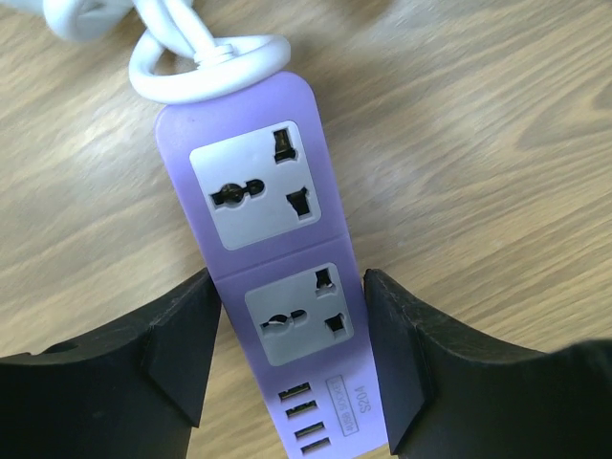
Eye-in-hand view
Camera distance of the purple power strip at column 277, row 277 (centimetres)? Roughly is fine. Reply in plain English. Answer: Measured from the camera, the purple power strip at column 277, row 277 is 12 centimetres away.
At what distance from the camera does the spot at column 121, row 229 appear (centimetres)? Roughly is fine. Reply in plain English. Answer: Seen from the camera, the spot at column 121, row 229 lies at a depth of 15 centimetres.
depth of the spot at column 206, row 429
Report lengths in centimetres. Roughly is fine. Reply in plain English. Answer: The spot at column 206, row 429 is at a depth of 19 centimetres.
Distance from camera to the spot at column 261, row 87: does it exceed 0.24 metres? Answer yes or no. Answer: no
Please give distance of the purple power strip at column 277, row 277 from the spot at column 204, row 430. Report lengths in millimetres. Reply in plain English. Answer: A string stretched from the purple power strip at column 277, row 277 to the spot at column 204, row 430 would measure 116 millimetres.
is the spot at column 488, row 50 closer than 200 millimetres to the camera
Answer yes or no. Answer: yes
